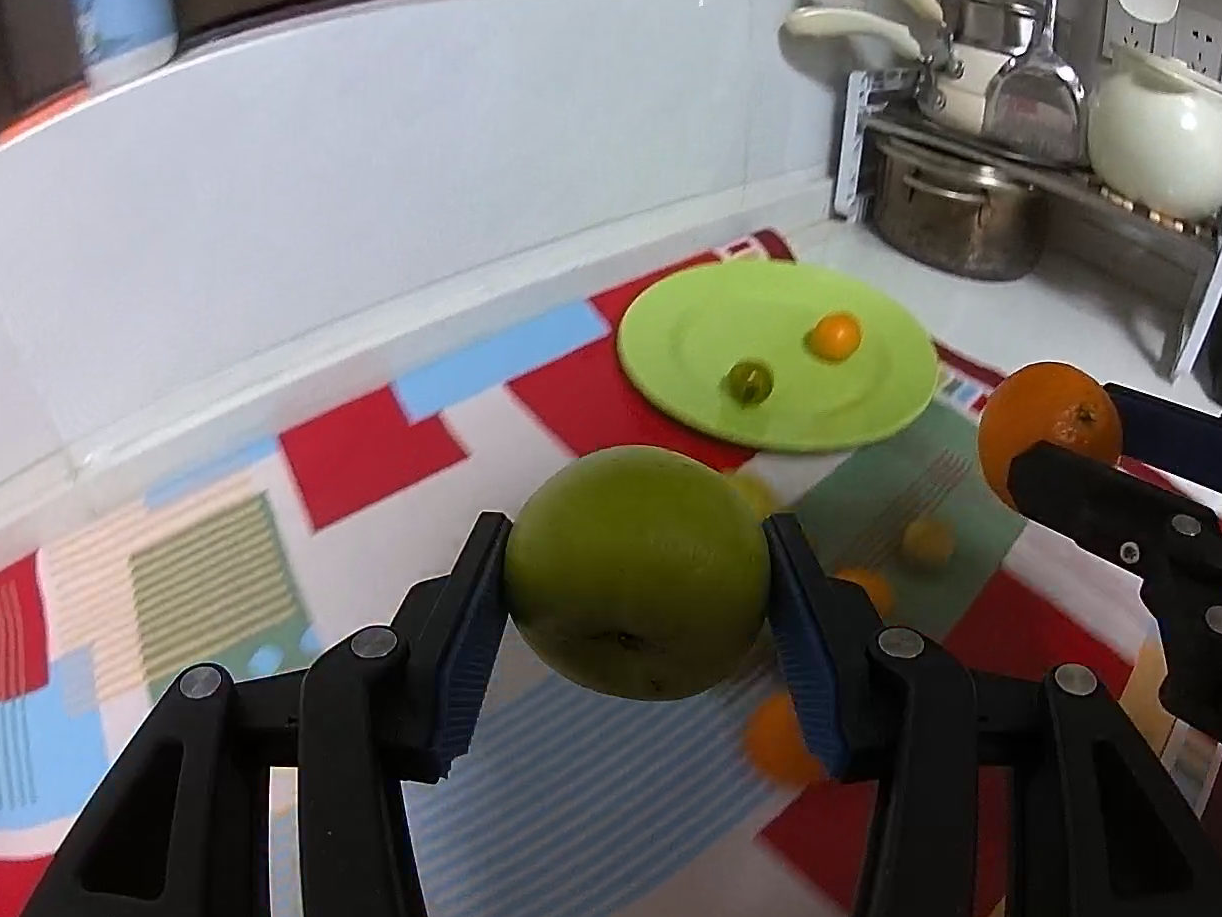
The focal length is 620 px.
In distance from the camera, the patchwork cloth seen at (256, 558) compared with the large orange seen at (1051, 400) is farther.
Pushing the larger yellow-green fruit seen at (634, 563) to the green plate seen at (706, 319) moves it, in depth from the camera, farther
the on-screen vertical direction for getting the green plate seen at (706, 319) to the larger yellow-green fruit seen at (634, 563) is down
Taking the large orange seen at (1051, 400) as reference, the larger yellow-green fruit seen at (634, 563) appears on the left side in the photo.
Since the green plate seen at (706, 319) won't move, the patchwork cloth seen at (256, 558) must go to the right in the image to meet it.
